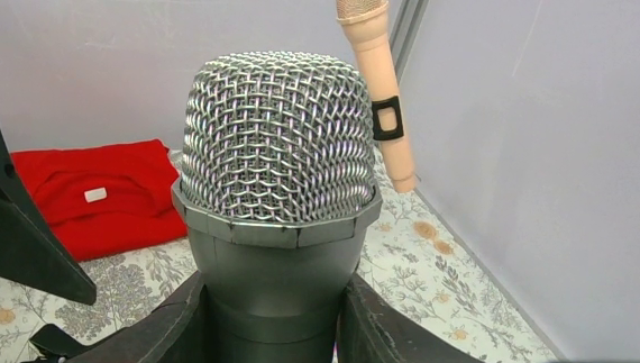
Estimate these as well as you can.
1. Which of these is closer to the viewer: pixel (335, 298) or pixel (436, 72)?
pixel (335, 298)
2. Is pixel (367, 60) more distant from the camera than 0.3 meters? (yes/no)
yes
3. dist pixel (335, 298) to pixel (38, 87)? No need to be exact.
0.69 meters
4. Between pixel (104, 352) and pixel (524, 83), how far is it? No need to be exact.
0.67 meters
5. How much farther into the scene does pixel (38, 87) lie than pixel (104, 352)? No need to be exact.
0.58 meters
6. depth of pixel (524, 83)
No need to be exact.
0.66 meters
